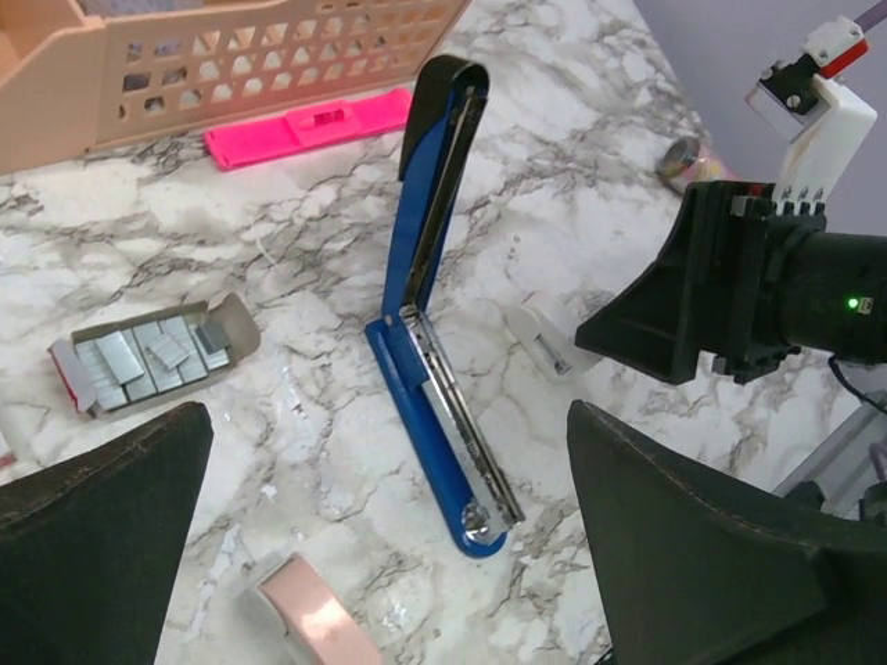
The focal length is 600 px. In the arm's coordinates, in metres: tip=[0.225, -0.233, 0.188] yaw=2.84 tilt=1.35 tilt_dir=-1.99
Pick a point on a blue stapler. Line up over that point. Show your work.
Blue stapler: at (473, 492)
Going straight down, the gripper lands at: (225, 518)
Error right in the picture ≈ 0.137 m
Error up in the picture ≈ 0.023 m
Picture right, in the arm's axes = (cos(yaw), sin(yaw)) = (cos(2.84), sin(2.84)) = (-0.955, 0.297)
Picture up, in the arm's axes = (-sin(yaw), cos(yaw)) = (-0.297, -0.955)
Move = error right * picture right + error up * picture up = 0.137 * (-0.955, 0.297) + 0.023 * (-0.297, -0.955) = (-0.138, 0.019) m
Goal = tip + move = (0.225, -0.233) + (-0.138, 0.019) = (0.087, -0.214) m
Distance to move = sqrt((-0.138)^2 + 0.019^2) = 0.139 m
Lined up already (within 0.02 m)? 0.139 >= 0.02, so no
